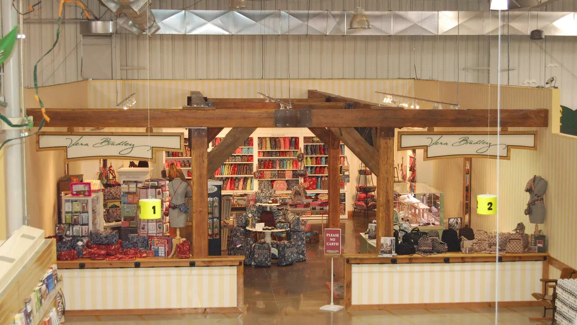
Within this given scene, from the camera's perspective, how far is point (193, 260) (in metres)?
9.62

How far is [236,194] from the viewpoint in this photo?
1655cm

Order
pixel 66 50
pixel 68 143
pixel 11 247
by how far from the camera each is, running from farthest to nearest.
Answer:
pixel 66 50, pixel 68 143, pixel 11 247

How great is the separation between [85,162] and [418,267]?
9.54 meters

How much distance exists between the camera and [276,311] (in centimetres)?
996

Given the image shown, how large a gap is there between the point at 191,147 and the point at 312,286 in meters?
3.23

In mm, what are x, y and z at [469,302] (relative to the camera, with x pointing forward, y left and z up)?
(9992, -2661, -2062)

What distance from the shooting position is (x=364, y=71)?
18.5 meters

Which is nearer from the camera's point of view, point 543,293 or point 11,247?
point 11,247

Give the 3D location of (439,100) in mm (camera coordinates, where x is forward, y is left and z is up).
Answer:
(14914, -3326, 1354)

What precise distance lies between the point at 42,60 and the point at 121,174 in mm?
3743

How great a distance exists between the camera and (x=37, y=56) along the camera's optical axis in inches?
651

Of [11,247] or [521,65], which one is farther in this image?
[521,65]

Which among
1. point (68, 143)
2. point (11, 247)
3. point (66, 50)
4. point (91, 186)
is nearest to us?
point (11, 247)

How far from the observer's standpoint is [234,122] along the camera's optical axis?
950 cm

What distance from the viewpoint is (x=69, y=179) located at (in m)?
13.3

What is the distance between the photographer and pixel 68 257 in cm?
966

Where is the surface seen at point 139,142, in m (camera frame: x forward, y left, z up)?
(9.52, 2.09, 0.28)

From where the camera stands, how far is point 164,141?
31.4ft

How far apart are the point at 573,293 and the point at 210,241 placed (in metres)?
6.77

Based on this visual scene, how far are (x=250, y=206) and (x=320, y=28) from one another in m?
5.60

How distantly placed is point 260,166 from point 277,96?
6.33 feet

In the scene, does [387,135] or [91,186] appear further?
[91,186]
